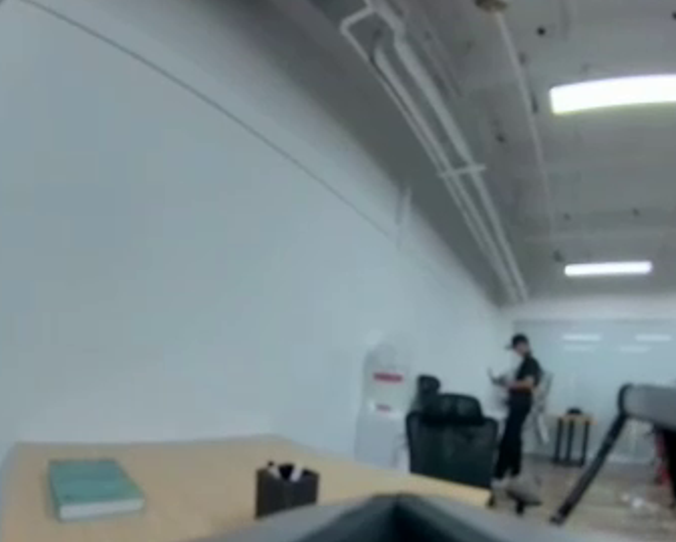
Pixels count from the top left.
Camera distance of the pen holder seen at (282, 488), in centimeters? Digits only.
41.8

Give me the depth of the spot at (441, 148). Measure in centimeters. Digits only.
212.1

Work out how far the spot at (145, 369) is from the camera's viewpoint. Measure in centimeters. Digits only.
94.3

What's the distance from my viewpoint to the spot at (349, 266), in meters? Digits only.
1.862

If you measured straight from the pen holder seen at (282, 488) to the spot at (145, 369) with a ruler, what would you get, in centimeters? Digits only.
77.3

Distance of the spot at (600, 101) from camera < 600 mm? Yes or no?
No

